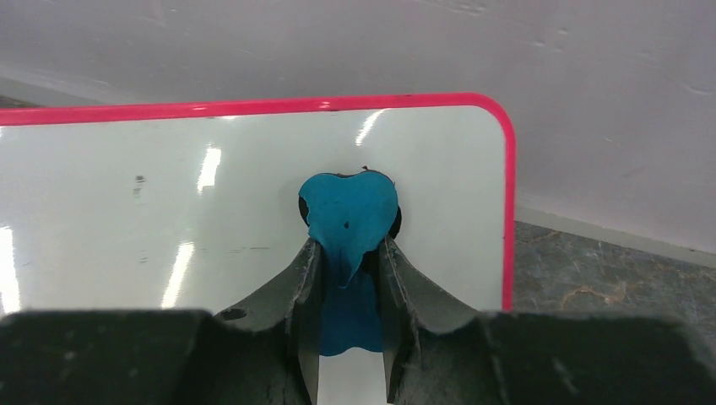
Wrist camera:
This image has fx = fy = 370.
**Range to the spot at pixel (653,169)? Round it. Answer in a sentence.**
The z-distance from the camera to the spot at pixel (653,169) is 32 centimetres.

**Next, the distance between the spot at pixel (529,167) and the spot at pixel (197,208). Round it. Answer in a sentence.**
The straight-line distance between the spot at pixel (529,167) and the spot at pixel (197,208) is 31 centimetres.

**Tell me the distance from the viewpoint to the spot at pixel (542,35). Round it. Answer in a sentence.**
The distance from the camera to the spot at pixel (542,35) comes out to 23 centimetres.

